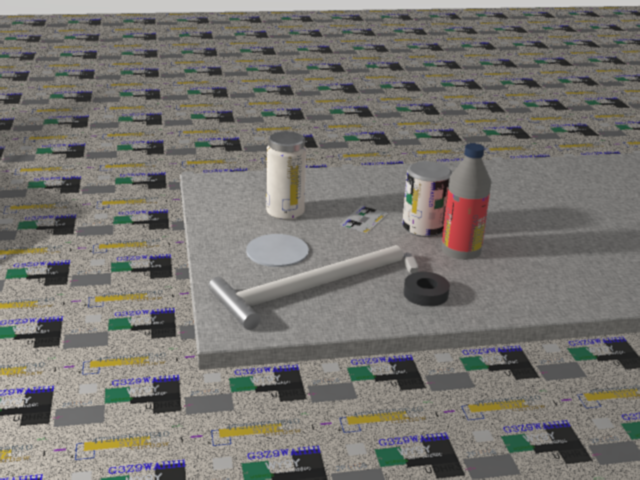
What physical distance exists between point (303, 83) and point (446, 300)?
3.337 meters

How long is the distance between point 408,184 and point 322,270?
236mm

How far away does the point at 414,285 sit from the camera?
1.290 meters

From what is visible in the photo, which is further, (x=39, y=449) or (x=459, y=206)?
(x=39, y=449)

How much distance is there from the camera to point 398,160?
12.076 feet

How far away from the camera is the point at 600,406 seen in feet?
7.614

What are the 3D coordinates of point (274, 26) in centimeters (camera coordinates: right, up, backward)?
(-28.3, 132.8, -539.6)

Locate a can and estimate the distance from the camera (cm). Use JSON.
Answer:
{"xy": [426, 198], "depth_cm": 142.0}

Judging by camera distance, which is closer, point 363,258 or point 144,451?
point 363,258

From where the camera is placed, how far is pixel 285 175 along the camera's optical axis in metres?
1.448

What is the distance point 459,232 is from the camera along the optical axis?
1376 millimetres

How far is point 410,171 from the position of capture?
4.682 feet

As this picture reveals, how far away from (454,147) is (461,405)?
5.747 feet

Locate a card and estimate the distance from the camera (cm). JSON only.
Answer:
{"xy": [364, 219], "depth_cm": 150.6}

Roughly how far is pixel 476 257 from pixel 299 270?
0.291m

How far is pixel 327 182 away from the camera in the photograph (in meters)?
1.632

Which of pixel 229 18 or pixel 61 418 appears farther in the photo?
pixel 229 18

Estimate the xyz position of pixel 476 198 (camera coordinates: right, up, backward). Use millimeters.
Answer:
(243, 64, -1345)

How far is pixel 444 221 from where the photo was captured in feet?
4.785
